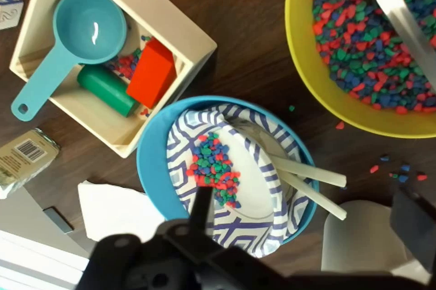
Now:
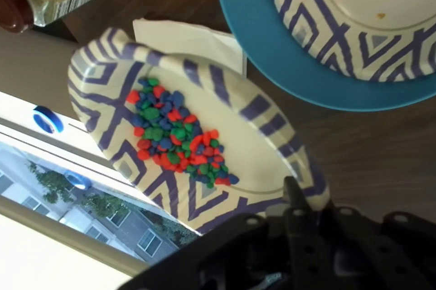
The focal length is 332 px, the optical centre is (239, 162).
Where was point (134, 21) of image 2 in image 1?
[79, 184]
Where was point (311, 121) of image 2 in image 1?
hidden
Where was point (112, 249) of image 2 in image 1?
out of view
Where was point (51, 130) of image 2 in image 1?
out of view
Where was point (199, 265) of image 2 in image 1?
on the gripper
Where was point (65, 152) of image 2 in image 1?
out of view
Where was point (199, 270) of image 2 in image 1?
on the gripper
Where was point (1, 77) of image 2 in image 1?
out of view
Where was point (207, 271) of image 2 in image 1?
on the gripper
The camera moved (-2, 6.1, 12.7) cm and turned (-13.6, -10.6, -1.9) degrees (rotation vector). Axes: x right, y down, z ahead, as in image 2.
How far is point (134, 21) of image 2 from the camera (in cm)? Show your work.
Match in image 1: (79, 184)
Lens distortion: small
With the camera's turn undone = (79, 184) rotated by (13.6, 10.6, 1.9) degrees = (148, 101)
Parallax in y = 101 - 21 = 80 px
Pixels from centre = 101 - 162 = -61 px
Depth = (focal length * move down - pixels from centre * move ahead) / parallax = (332 * 6.1 - (-61) * 12.7) / 80 = (2025.2 - (-774.7)) / 80 = 2799.9 / 80 = 35.0 cm
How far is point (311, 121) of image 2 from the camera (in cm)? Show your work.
Match in image 1: hidden, so can't triangulate
Depth by eye ≈ 35.7 cm
